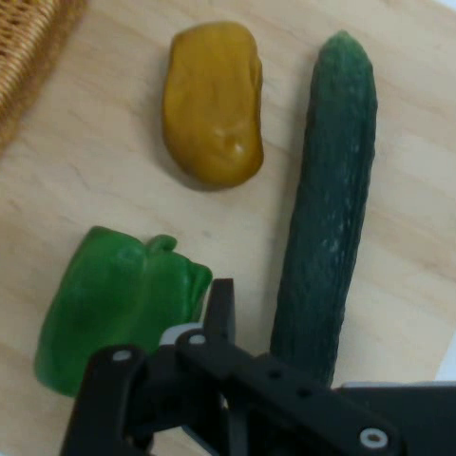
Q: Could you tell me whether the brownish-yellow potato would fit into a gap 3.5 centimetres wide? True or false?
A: false
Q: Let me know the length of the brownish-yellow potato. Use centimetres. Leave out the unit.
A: 8.8
